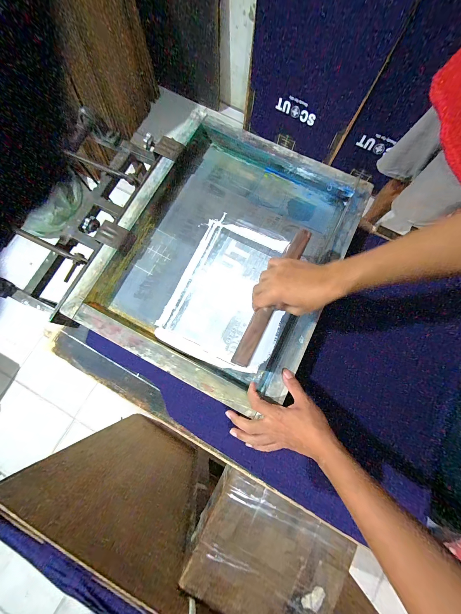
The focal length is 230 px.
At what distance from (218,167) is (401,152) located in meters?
0.692

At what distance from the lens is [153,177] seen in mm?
536

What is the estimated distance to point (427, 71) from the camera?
1.114 meters

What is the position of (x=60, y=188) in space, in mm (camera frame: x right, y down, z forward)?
(-946, -661, 1298)

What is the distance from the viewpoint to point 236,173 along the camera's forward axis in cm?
58.7

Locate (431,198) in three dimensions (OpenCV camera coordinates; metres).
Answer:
(0.696, -0.375, 0.808)

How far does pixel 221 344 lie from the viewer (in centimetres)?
49.3

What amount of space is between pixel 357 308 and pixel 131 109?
1.974m

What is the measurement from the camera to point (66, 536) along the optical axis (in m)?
0.430

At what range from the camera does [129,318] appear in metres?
0.504

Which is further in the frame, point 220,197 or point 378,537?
point 220,197

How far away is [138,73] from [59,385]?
1.925 meters

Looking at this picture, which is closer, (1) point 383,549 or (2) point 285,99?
(1) point 383,549

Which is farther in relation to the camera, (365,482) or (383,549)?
(365,482)

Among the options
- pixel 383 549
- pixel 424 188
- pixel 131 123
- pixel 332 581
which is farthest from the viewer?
pixel 131 123

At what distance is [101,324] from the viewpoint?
464mm

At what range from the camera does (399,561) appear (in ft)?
0.849

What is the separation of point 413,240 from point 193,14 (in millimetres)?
1695

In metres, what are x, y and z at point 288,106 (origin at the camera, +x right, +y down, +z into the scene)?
(0.317, -1.107, 1.285)

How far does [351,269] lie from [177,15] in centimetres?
173.4

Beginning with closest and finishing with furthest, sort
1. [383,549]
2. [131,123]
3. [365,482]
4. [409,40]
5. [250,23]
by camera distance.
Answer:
[383,549] → [365,482] → [409,40] → [250,23] → [131,123]

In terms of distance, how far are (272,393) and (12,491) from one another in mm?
561

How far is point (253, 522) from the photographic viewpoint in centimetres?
46.4
